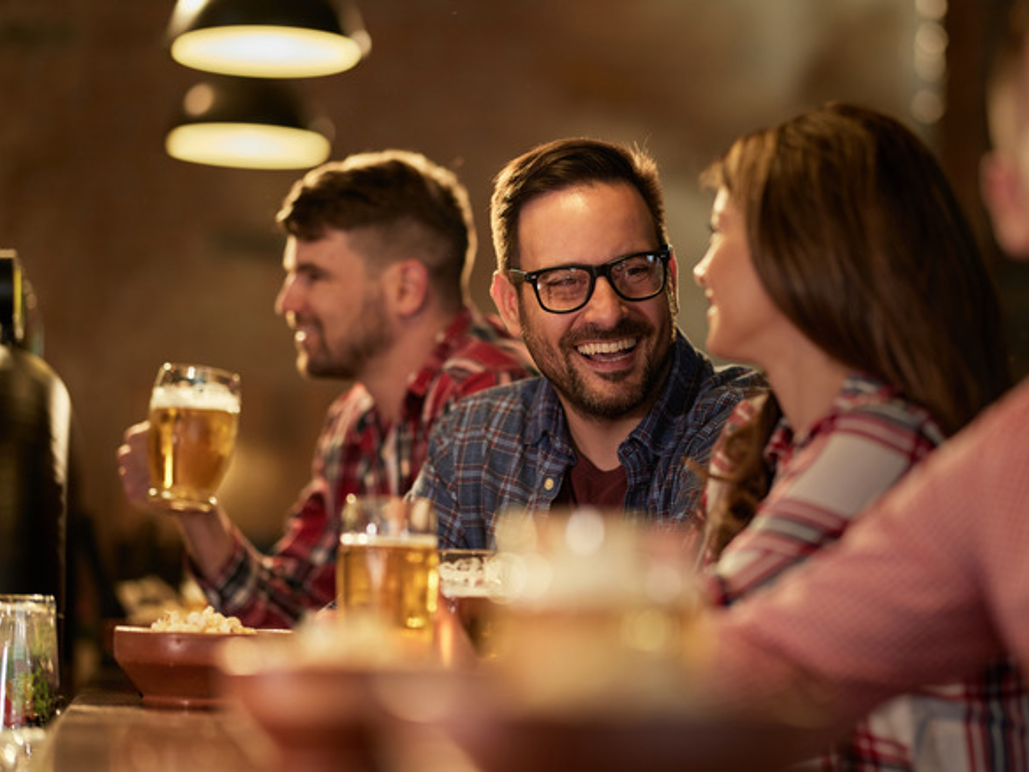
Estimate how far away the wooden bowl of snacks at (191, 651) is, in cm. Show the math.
Edge pixels: (112, 633), (286, 632)
Real size: about 21.2 cm
Size in pixels = sqrt((286 - 112)^2 + (633 - 632)^2) = 174 px
Focal length: about 1610 px
Depth = focal length * real size / size in pixels = 1610 * 21.2 / 174 = 196.2 cm
